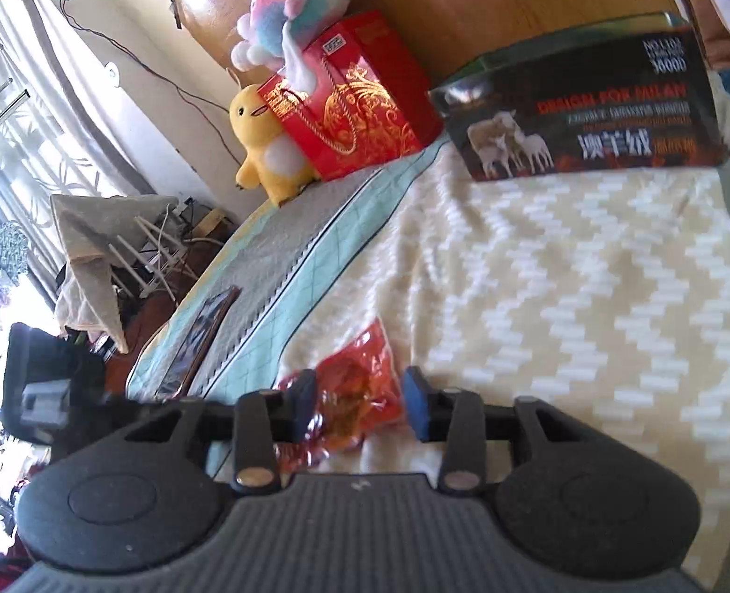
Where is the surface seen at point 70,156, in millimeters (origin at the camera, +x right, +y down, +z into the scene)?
(-1602, -763, 1284)

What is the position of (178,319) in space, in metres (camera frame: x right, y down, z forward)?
(-0.306, 0.039, 0.518)

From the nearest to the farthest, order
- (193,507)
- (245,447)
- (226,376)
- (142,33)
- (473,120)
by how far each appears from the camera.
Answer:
1. (193,507)
2. (245,447)
3. (473,120)
4. (226,376)
5. (142,33)

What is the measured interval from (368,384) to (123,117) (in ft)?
3.160

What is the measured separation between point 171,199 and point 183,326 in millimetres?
531

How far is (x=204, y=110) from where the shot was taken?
27.61 inches

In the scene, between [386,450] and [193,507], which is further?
[386,450]

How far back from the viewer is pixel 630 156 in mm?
156

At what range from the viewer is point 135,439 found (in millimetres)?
64

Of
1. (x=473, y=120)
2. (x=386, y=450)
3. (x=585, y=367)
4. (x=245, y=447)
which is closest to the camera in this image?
(x=245, y=447)

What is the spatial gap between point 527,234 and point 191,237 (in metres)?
0.806

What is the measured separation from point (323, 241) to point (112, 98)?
32.09 inches

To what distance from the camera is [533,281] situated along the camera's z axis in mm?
159

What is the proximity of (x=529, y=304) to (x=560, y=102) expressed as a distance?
129 mm

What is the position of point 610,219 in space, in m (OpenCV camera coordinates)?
(0.130, -0.040, 0.149)

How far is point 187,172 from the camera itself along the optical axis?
0.746 metres

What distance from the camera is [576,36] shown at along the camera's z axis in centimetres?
19.0

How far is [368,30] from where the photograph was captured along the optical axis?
33.7 cm

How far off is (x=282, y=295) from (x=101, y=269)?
26.84 inches

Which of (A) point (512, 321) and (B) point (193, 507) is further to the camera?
(A) point (512, 321)

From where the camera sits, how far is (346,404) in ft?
0.551

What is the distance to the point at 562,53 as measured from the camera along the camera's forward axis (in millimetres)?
139

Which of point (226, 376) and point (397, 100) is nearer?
point (226, 376)
